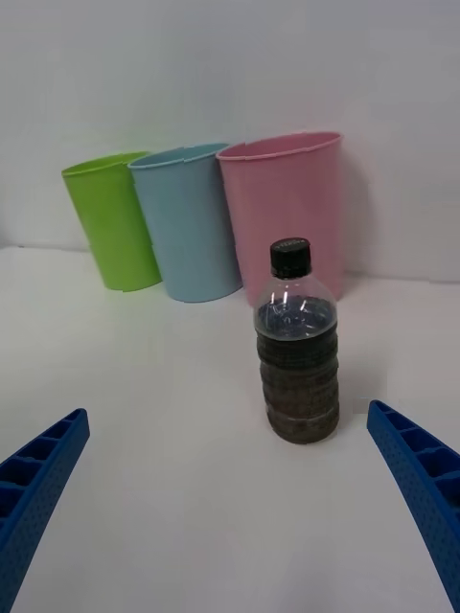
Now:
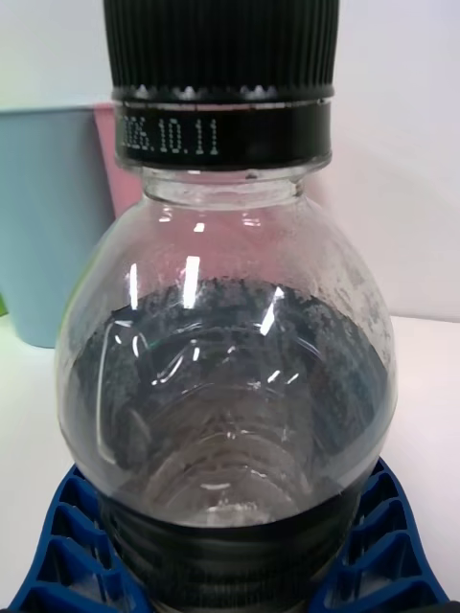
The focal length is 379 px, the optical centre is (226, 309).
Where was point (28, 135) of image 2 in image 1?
[183, 173]
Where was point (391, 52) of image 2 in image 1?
[416, 94]
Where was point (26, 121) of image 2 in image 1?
[182, 166]
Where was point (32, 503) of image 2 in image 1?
[190, 372]
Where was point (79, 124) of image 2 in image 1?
[210, 163]
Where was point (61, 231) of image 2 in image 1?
[198, 227]
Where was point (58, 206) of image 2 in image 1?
[197, 212]
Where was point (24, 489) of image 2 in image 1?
[185, 367]
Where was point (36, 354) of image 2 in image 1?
[181, 305]
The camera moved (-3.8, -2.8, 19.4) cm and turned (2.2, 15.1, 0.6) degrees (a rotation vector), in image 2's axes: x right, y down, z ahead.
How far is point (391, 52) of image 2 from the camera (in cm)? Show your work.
Same point in image 1: (416, 94)
Lens distortion: too large to triangulate
Depth by eye ≈ 31.5 cm
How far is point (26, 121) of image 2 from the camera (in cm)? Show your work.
Same point in image 1: (182, 166)
Lens distortion: small
Without the rotation = (182, 166) rotated by (-2.2, -15.1, -0.6) degrees = (75, 174)
Disparity in y = 174 - 121 = 53 px
Pixels from centre = 174 - 309 = -135 px
Depth = (focal length * move down - pixels from centre * move ahead) / disparity = (379 * (-2.8) - (-135) * 19.4) / 53 = (-1061.2 - (-2619)) / 53 = 1557.8 / 53 = 29.4 cm
